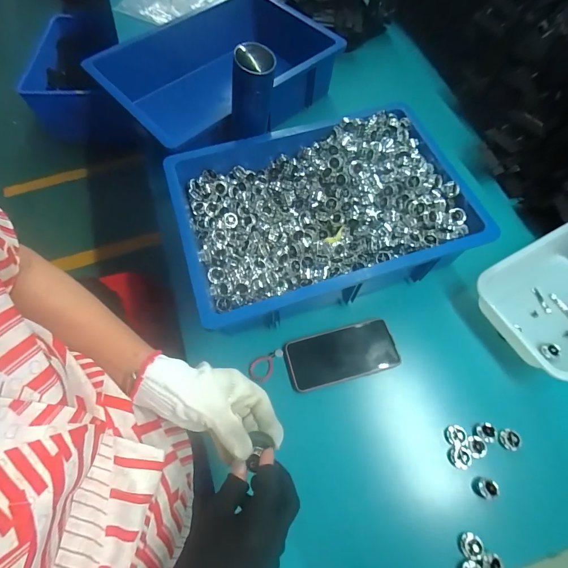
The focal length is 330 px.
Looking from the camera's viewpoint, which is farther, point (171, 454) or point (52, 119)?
point (52, 119)

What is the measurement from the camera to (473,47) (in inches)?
37.59

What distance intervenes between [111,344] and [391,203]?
18.02 inches

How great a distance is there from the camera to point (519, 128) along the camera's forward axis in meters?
0.669

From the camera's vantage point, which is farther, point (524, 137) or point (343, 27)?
point (343, 27)

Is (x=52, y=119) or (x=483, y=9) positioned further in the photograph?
(x=52, y=119)

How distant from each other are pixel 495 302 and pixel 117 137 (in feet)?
5.809

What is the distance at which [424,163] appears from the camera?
1.894 feet

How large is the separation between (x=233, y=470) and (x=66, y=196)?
2183 millimetres

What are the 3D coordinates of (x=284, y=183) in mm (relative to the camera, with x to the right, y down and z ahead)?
(1, -187, 611)

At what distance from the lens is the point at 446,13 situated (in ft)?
3.176

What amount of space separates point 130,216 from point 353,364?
1806mm

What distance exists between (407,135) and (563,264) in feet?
1.243

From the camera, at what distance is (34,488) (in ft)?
0.598

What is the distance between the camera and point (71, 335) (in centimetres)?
31.6

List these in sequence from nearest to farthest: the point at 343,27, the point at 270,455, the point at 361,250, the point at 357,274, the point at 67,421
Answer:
1. the point at 67,421
2. the point at 270,455
3. the point at 357,274
4. the point at 361,250
5. the point at 343,27

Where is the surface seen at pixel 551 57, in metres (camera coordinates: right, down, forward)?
(0.501, -0.425, 0.617)

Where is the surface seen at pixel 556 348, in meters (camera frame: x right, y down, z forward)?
(0.438, 0.103, 0.528)

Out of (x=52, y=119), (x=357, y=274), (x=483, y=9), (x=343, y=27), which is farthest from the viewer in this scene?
(x=52, y=119)

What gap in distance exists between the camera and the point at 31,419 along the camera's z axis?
193mm

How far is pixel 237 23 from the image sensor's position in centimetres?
88.6

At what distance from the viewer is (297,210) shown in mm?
598

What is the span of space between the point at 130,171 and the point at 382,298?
5.281 ft
